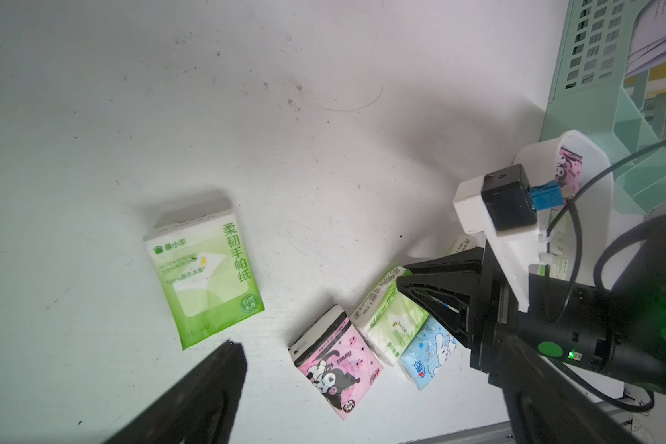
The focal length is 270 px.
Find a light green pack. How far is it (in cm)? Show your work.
Position in the image: (197, 254)
Edges: (186, 221), (225, 328)
Size in pixels = √((225 - 186)² + (328 - 221)²) = 114 px
Real size ≈ 7.3 cm
Distance = focal length × real size / size in pixels = 270 × 7.3 / 114 = 17.3 cm
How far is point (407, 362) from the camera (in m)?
0.27
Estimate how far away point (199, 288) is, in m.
0.18
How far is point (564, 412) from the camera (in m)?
0.07
